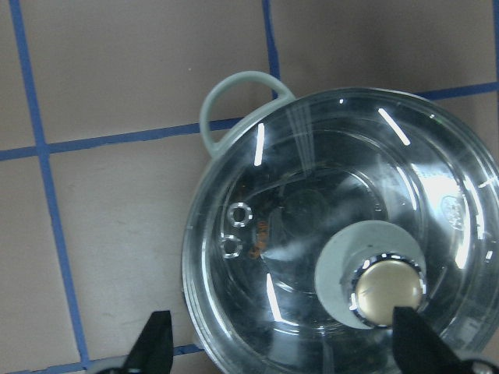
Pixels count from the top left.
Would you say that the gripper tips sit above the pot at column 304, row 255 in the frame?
no

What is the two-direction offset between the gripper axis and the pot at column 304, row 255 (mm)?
38mm to the right and 27mm down

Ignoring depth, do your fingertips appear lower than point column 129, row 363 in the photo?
no

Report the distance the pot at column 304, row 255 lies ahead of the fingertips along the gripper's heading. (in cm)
18.5cm

